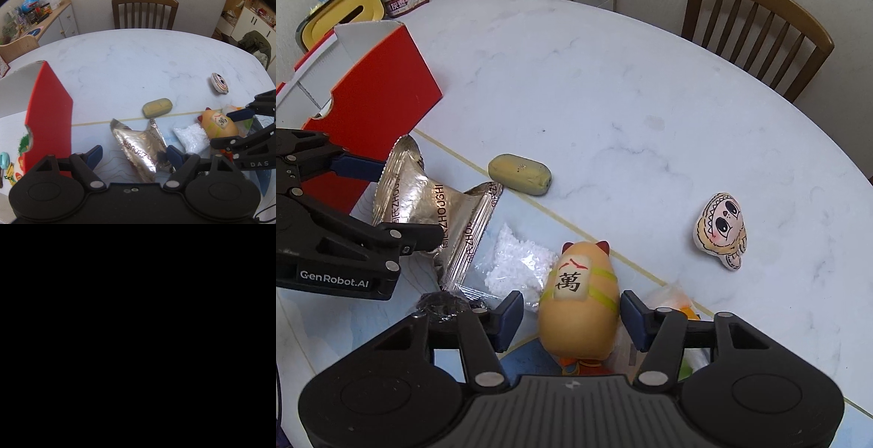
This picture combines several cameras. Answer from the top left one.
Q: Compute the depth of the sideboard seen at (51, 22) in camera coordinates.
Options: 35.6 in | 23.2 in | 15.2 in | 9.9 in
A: 15.2 in
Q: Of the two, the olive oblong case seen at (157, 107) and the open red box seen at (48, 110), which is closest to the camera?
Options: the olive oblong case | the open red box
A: the open red box
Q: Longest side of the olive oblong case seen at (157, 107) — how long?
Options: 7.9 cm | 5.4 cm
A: 5.4 cm
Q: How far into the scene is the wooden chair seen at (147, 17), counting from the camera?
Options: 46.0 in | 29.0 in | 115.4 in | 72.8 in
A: 29.0 in
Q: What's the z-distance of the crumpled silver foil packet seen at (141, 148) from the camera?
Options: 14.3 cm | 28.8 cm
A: 14.3 cm
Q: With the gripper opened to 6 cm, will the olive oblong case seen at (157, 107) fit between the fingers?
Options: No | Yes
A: Yes
